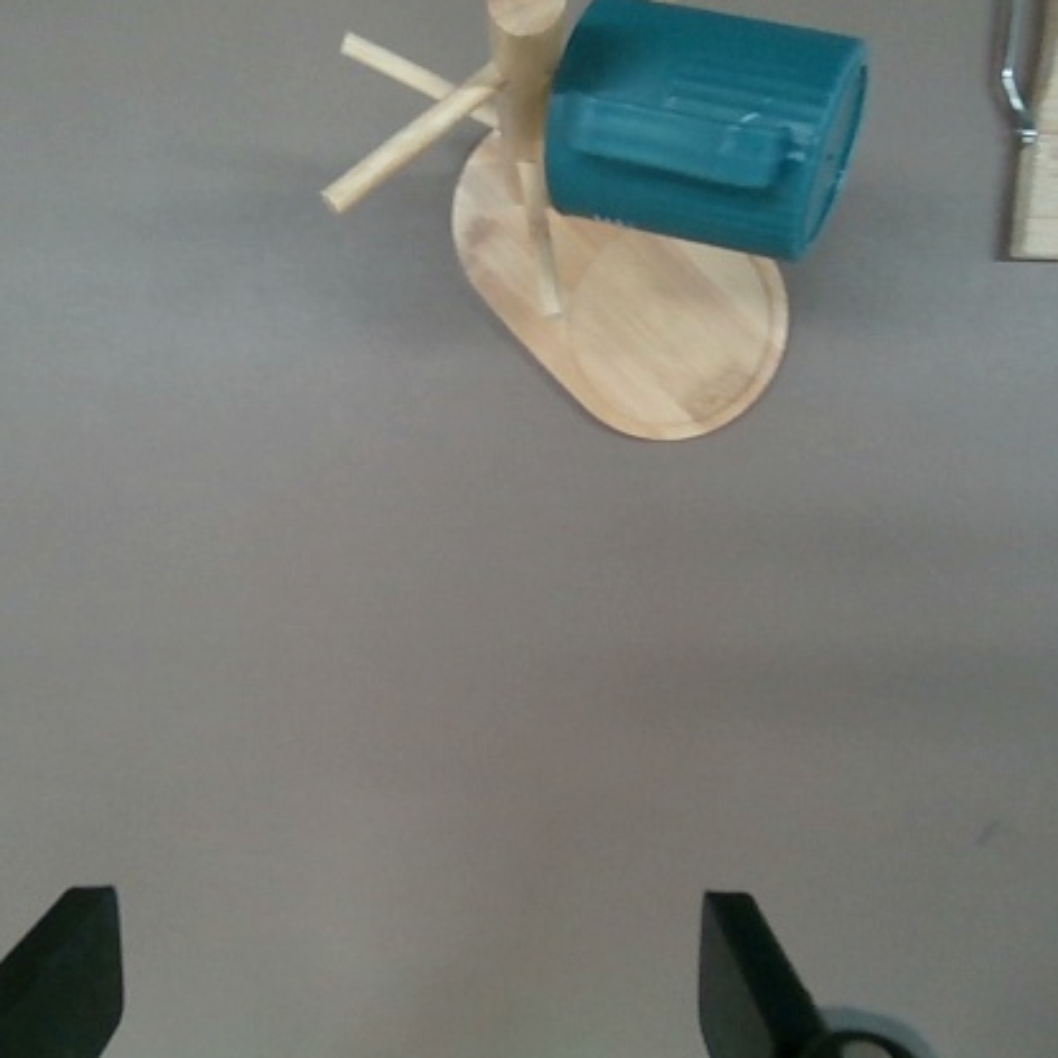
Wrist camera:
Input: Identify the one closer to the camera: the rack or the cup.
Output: the cup
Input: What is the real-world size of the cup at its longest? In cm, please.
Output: 11.3 cm
